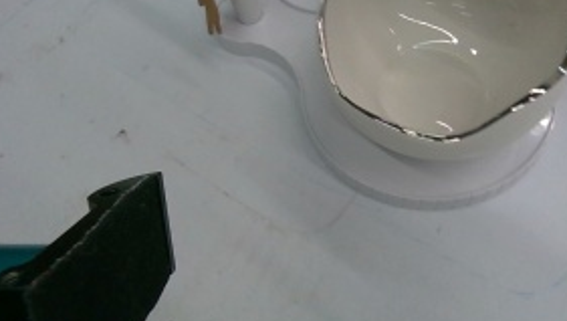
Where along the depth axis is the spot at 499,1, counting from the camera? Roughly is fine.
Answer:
around 23 cm
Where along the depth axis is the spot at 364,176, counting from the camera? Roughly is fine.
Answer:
around 26 cm
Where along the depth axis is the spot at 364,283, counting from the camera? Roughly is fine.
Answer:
around 25 cm
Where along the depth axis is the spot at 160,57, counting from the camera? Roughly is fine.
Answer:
around 35 cm
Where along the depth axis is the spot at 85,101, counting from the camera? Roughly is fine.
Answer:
around 34 cm
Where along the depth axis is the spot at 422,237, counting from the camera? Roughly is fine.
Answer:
around 25 cm
